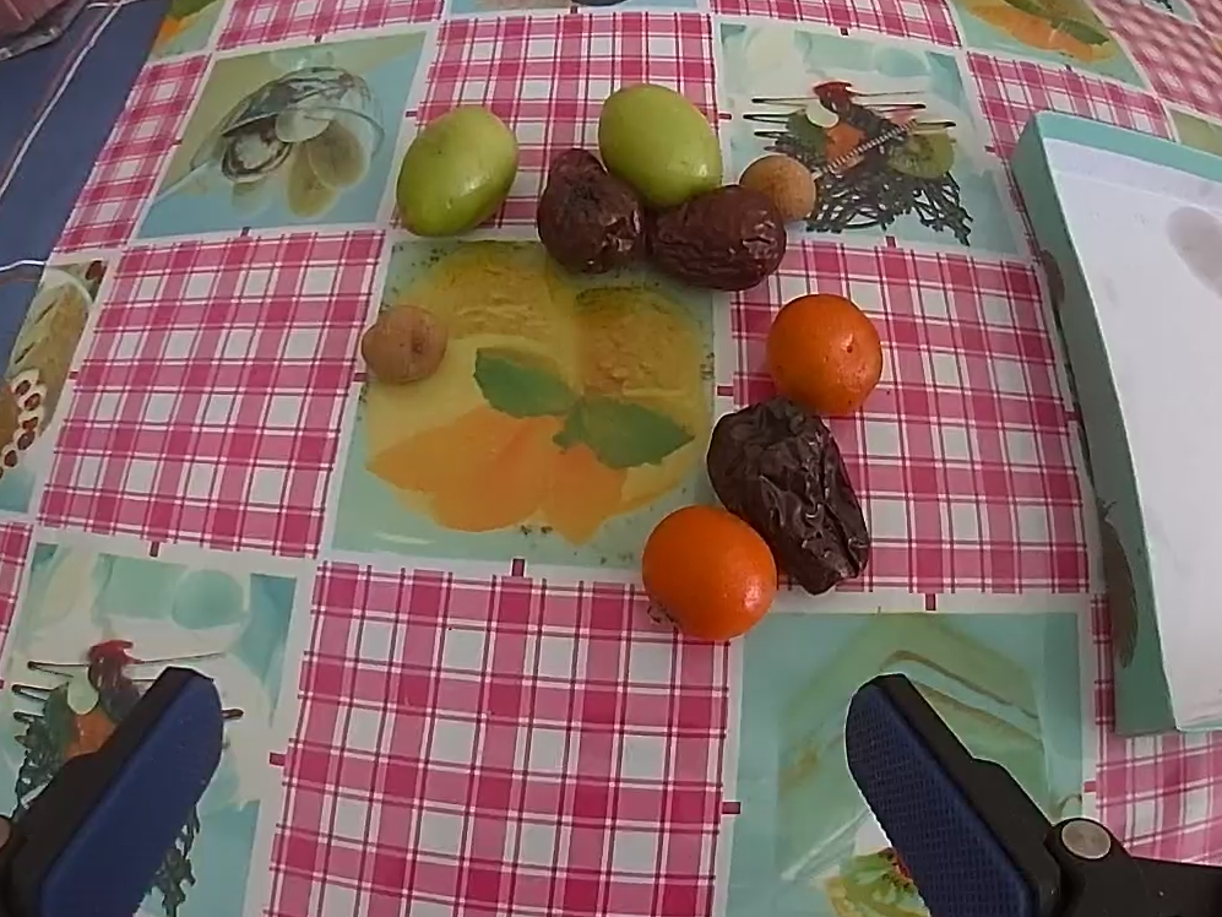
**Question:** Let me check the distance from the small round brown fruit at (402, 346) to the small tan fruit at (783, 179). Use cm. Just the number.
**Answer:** 13.5

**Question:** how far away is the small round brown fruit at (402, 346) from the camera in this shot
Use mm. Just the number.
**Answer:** 227

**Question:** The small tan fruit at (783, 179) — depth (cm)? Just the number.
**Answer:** 22.6

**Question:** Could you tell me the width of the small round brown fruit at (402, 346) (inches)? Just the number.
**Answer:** 1.0

